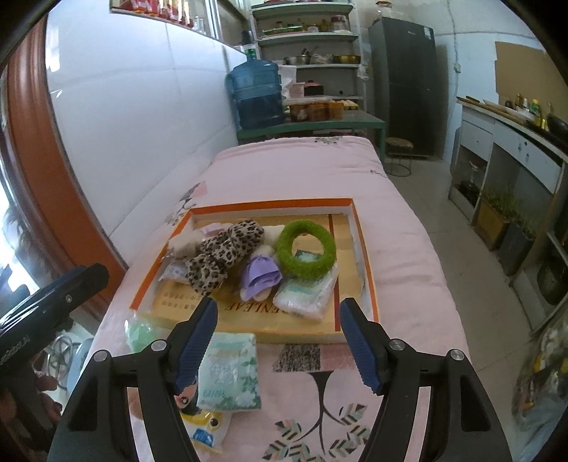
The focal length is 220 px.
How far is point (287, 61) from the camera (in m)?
1.572
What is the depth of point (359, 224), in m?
0.290
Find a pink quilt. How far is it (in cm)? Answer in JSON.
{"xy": [318, 413], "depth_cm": 15.4}
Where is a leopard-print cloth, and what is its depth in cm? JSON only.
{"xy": [219, 252], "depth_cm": 25.0}
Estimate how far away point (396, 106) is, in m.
1.534
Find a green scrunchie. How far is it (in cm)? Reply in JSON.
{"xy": [304, 270], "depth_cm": 22.7}
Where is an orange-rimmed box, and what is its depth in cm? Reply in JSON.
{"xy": [168, 302], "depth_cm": 26.9}
